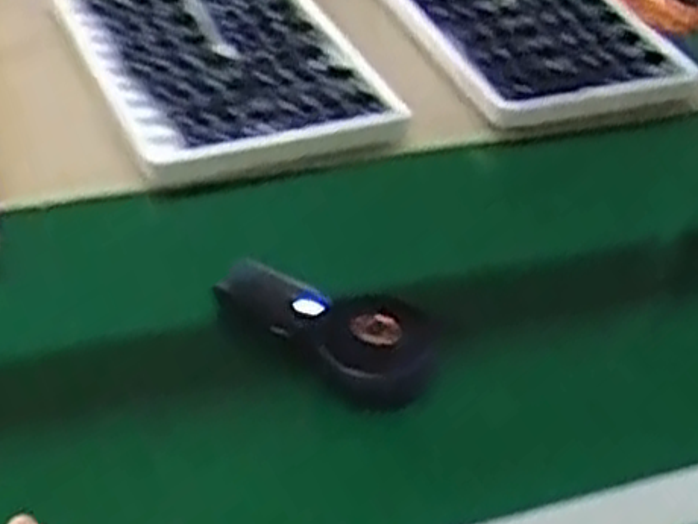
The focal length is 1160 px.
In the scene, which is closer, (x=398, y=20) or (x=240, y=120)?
(x=240, y=120)

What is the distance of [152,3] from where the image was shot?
3.749ft

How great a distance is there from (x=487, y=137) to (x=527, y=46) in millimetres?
125

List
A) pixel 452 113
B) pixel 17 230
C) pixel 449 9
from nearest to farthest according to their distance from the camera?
1. pixel 17 230
2. pixel 452 113
3. pixel 449 9

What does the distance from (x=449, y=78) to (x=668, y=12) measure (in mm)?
276

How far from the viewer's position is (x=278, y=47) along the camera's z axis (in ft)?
3.607

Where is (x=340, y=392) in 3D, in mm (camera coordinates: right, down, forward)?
(-6, 92, 824)

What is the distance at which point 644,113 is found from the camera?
3.586ft

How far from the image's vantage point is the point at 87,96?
40.78 inches

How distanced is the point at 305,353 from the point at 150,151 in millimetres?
240

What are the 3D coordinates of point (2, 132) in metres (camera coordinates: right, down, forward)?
(-0.305, -0.114, 1.026)

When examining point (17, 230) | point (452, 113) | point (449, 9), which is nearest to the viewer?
point (17, 230)

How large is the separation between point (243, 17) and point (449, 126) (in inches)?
9.49

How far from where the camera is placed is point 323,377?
83.8 centimetres

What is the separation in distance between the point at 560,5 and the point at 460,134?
20.6cm

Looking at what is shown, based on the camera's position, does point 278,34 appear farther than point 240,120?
Yes

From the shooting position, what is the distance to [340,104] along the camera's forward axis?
1.024m

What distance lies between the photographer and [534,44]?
3.680 feet

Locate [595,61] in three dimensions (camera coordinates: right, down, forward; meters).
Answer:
(0.233, -0.190, 1.091)

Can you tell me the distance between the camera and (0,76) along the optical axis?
107.5cm

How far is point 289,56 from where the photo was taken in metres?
1.091

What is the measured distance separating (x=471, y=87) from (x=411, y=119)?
6.6 centimetres
